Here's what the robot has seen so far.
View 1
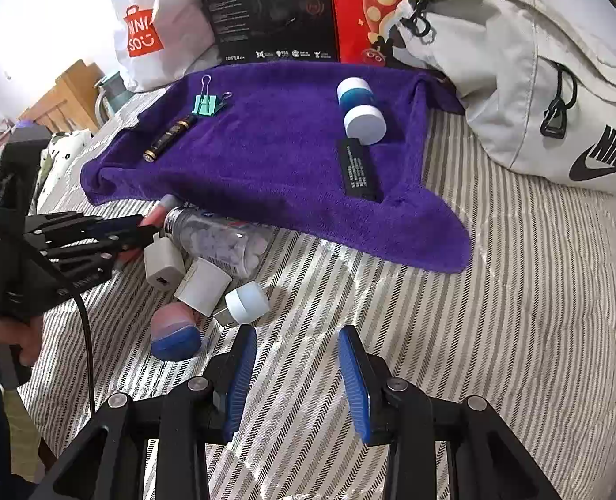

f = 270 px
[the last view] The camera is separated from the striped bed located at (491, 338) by 143 millimetres.
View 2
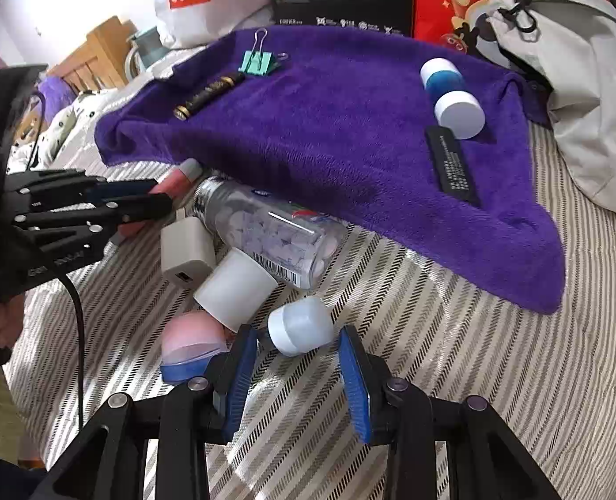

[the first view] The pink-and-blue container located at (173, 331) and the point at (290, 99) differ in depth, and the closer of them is the pink-and-blue container located at (173, 331).
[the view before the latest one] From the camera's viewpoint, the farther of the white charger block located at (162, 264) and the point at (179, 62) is the point at (179, 62).
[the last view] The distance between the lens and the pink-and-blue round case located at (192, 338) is 114 millimetres.
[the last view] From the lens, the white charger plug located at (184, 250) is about 128 millimetres away.
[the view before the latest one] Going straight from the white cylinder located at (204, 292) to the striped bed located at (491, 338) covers 191 millimetres.
